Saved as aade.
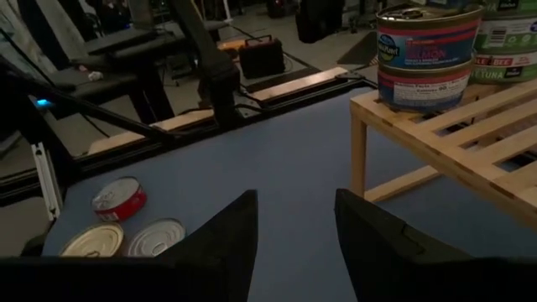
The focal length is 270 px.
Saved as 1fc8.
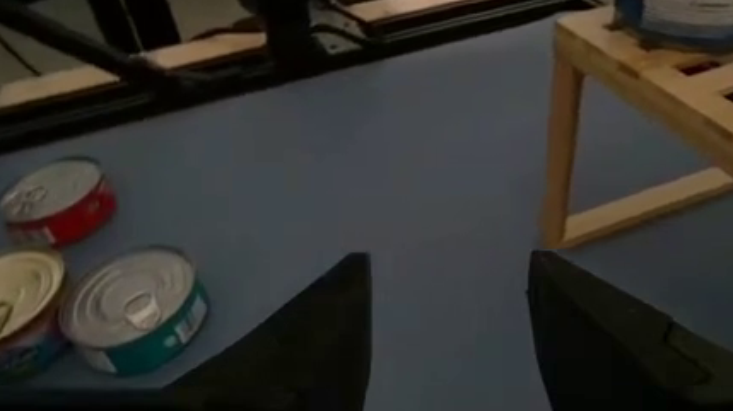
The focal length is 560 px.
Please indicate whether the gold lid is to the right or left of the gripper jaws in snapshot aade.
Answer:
Left.
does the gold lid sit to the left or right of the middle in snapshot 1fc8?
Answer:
Left.
